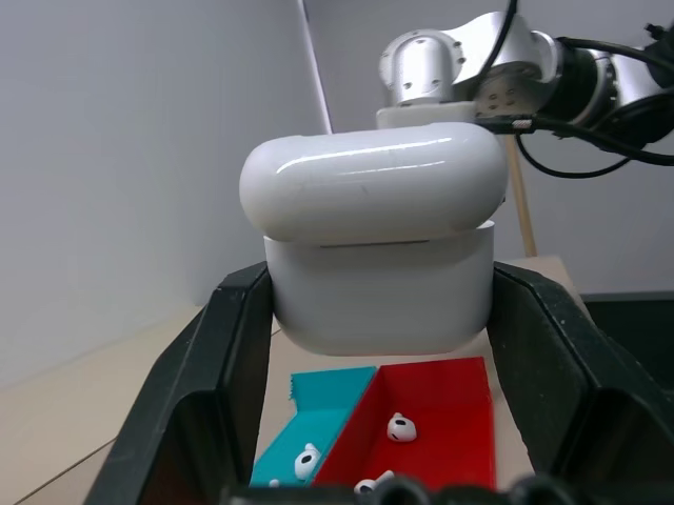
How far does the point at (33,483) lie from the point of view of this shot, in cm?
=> 32.4
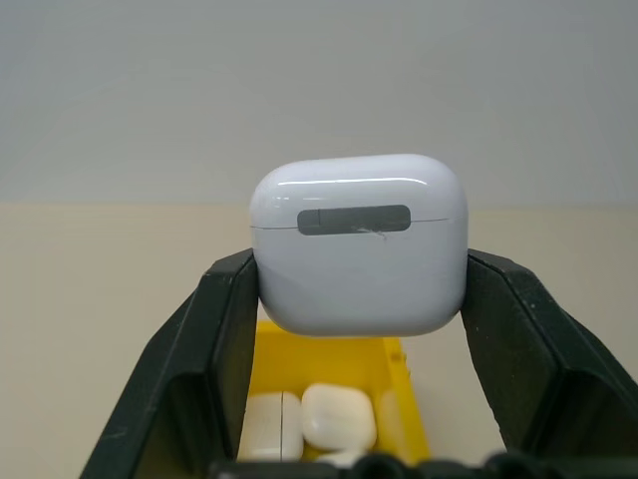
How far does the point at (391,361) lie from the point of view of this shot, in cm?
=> 24.5
